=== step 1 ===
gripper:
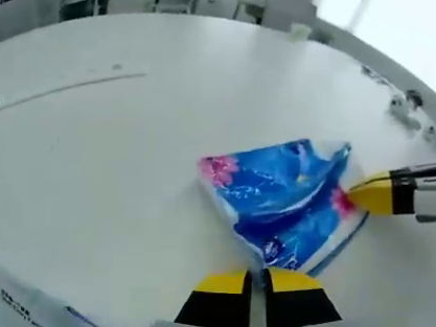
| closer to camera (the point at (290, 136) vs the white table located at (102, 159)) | The white table located at (102, 159). |
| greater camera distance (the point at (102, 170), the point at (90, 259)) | The point at (102, 170). |
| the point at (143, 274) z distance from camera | 10.9 cm. |
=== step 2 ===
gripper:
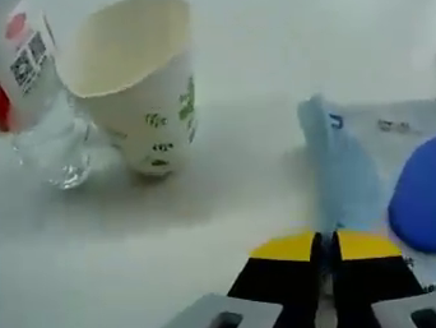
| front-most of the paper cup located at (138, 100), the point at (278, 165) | The paper cup located at (138, 100). |
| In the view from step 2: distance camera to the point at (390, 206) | 11.5 cm. |
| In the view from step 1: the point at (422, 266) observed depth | 13.8 cm. |
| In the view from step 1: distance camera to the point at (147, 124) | 19.9 cm. |
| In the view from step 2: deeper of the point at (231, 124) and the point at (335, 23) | The point at (335, 23). |
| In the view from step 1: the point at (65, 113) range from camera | 18.8 cm. |
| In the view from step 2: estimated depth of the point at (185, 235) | 14.5 cm. |
